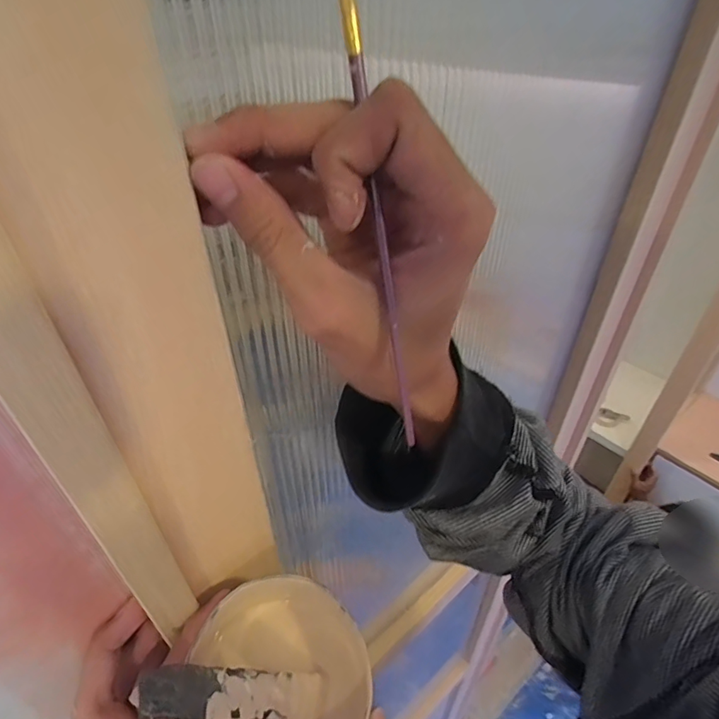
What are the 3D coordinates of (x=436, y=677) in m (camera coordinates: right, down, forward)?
(0.293, 1.219, 1.783)

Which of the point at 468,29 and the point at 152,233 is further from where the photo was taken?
the point at 468,29

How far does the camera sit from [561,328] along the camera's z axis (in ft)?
1.79

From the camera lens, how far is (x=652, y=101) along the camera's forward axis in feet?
1.30

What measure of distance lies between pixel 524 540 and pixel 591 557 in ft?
0.16

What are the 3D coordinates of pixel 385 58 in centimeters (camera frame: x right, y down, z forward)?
(4.9, -58.5, 93.7)

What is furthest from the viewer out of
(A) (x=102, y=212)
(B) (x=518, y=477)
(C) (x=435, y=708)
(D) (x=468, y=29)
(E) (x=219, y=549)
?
(C) (x=435, y=708)

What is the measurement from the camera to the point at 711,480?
183.8 cm

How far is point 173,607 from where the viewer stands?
0.22 m

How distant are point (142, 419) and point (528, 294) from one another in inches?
18.64

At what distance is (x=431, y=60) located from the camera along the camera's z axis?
33.96 inches

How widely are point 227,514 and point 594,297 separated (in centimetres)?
43.4

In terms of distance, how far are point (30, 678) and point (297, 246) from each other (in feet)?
0.76

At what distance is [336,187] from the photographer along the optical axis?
0.14 meters

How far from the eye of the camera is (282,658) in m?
0.24

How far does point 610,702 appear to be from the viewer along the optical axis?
28.0 centimetres

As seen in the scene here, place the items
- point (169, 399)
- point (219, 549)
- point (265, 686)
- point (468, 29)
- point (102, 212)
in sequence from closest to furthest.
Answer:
point (102, 212) < point (169, 399) < point (265, 686) < point (219, 549) < point (468, 29)

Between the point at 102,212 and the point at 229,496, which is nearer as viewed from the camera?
the point at 102,212

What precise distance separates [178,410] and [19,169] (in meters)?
0.10

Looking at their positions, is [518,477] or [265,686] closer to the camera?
[265,686]

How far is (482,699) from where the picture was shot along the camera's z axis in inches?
73.25

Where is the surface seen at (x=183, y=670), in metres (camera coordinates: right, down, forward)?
(-0.078, 0.138, 0.204)

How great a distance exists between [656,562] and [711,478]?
196.2cm
